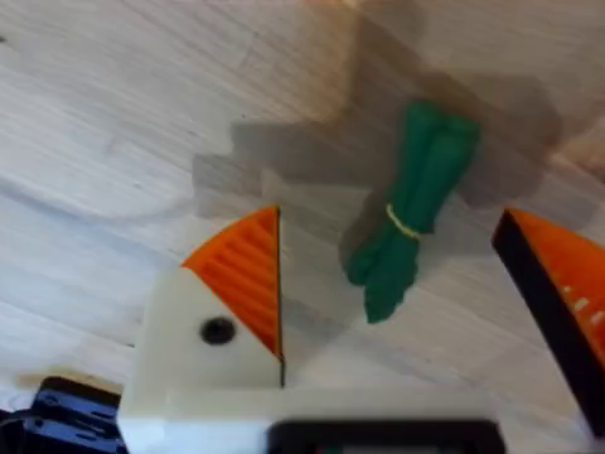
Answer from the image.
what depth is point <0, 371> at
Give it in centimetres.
About 27.1 cm.
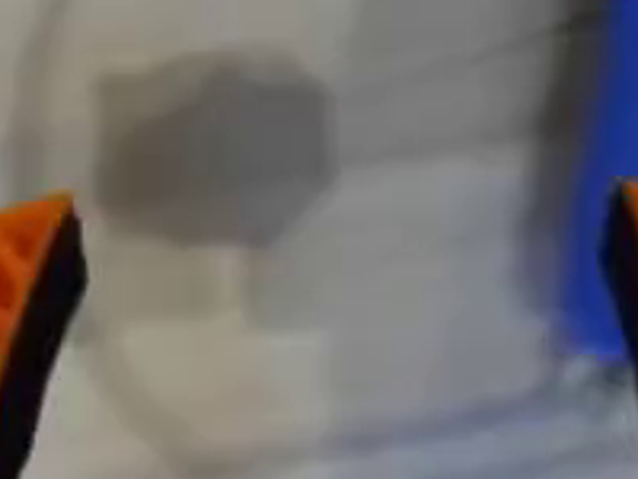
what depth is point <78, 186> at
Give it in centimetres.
About 35.0 cm.
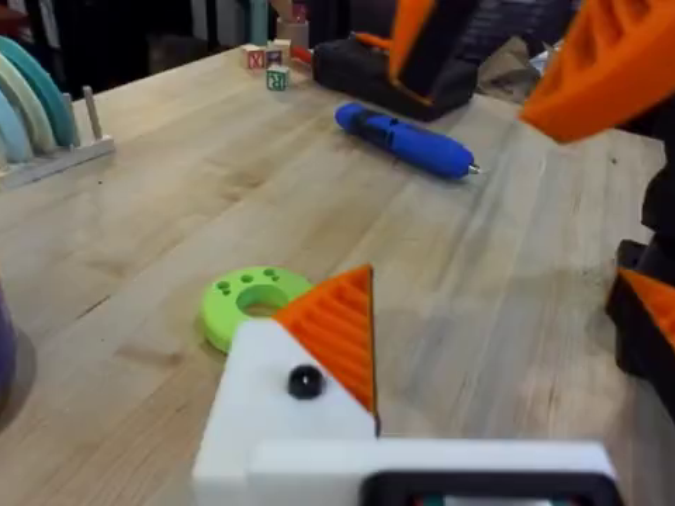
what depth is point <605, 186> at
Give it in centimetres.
About 65.9 cm.
